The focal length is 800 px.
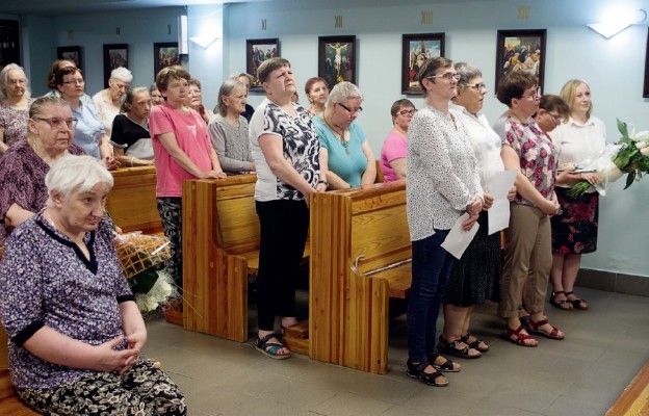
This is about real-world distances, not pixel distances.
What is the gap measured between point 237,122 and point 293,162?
1.37 metres

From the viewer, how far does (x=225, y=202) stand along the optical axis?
5191 mm

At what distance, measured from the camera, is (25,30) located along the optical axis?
11289 millimetres

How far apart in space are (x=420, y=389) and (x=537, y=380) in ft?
2.28

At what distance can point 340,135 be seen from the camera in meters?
5.14

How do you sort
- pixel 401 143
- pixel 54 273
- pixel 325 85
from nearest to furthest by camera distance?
pixel 54 273 < pixel 401 143 < pixel 325 85

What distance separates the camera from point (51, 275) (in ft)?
8.86

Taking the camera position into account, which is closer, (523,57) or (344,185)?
(344,185)

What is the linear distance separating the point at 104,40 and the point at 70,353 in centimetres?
871

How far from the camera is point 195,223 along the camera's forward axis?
16.9 feet

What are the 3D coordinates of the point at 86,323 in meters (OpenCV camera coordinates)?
(-0.83, 0.41, 2.79)

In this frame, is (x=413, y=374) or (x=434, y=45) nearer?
(x=413, y=374)

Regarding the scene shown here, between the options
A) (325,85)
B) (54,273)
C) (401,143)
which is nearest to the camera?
(54,273)

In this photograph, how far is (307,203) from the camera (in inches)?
181

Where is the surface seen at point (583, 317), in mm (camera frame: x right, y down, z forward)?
(1881, 795, 5777)

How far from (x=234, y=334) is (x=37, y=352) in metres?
2.45

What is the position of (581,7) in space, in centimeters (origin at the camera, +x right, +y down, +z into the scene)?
(212, -165, 655)

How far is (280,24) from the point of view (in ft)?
28.0

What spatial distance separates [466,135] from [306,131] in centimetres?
96

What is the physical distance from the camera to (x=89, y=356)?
9.00 feet

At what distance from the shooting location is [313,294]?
4.66 m

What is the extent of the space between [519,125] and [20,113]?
3361 millimetres

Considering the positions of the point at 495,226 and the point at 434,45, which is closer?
the point at 495,226
